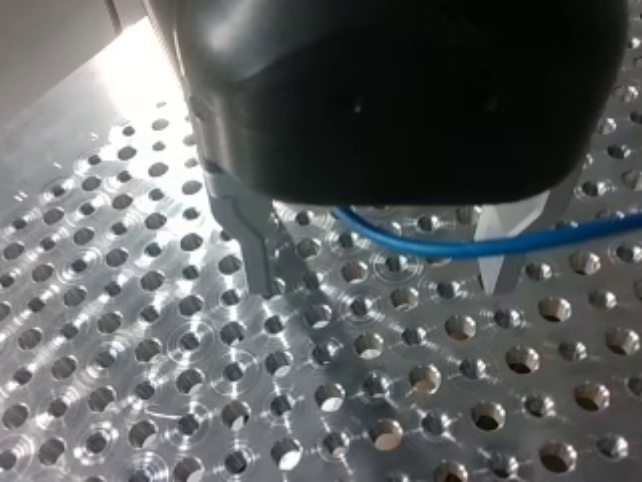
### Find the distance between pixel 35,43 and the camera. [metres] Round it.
0.34 m

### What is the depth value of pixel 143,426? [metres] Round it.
0.18 m

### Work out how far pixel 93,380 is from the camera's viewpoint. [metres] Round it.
0.20 m

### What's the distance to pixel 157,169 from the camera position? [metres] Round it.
0.25 m

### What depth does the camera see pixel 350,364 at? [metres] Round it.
0.18 m

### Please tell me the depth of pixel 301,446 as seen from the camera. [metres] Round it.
0.17 m

